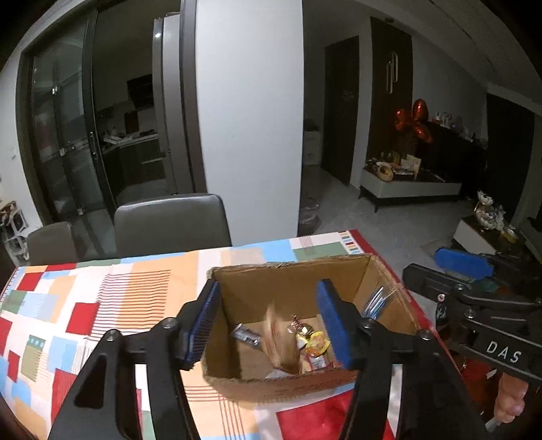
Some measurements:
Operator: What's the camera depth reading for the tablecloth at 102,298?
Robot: 37 cm
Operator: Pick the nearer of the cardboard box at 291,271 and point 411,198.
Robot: the cardboard box at 291,271
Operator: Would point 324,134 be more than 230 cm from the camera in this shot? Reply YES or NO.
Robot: YES
